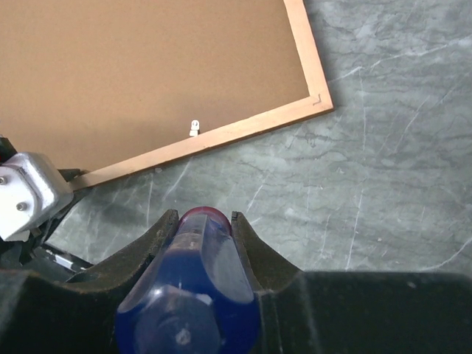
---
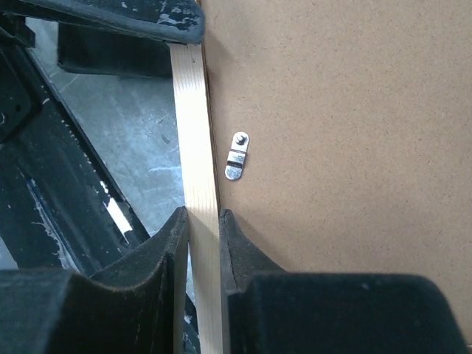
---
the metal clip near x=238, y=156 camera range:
164 millimeters
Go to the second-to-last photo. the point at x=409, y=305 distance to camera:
34 millimeters
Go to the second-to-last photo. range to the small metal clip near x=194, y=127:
310 millimeters
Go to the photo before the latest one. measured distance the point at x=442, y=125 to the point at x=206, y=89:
198 millimeters
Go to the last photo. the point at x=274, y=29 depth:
172 millimeters
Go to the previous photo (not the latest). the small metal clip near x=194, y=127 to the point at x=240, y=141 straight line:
48 millimeters
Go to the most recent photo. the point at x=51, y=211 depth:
263 millimeters
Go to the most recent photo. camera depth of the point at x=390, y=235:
167 millimeters
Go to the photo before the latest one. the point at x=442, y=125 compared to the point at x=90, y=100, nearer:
the point at x=442, y=125
